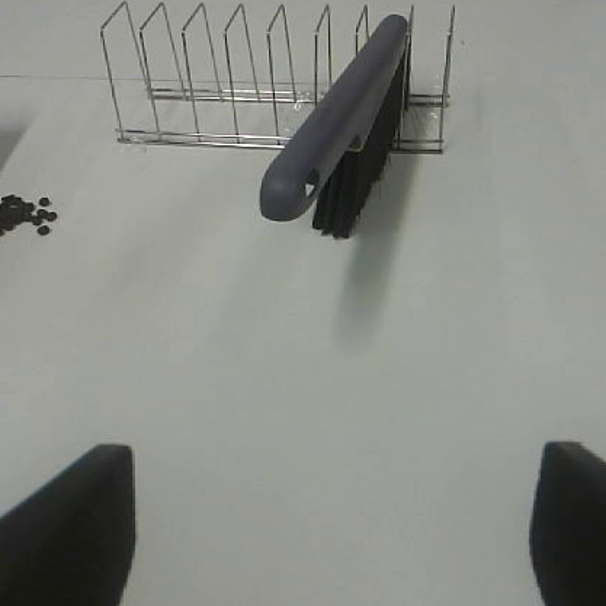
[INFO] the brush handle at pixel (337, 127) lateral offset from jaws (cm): right by 1.1
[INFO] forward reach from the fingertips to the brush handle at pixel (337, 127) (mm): 365
